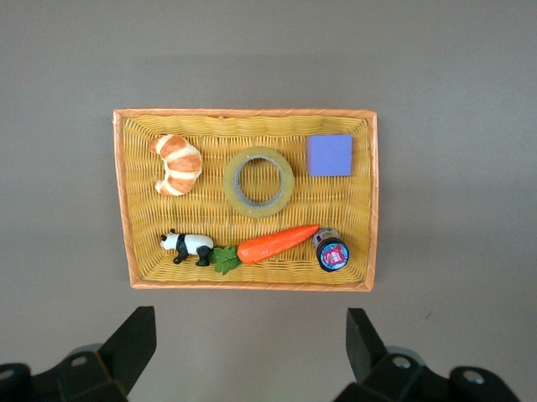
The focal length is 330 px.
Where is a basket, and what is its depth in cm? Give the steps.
Position in the image: (341, 204)
Endpoints: (119, 200), (377, 200)
Apparent size = 377 - 119 = 258 px
Actual size ≈ 39.5 cm
Distance from the camera = focal length * actual size / apparent size = 330 * 39.5 / 258 = 50.5 cm
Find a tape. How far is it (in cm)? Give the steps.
Position in the image: (254, 209)
Endpoints: (258, 146), (258, 218)
Apparent size = 218 - 146 = 72 px
Actual size ≈ 11.1 cm
Distance from the camera = focal length * actual size / apparent size = 330 * 11.1 / 72 = 50.9 cm
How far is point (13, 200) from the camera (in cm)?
56.7
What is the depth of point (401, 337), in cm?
60.3
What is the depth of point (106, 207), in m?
0.568
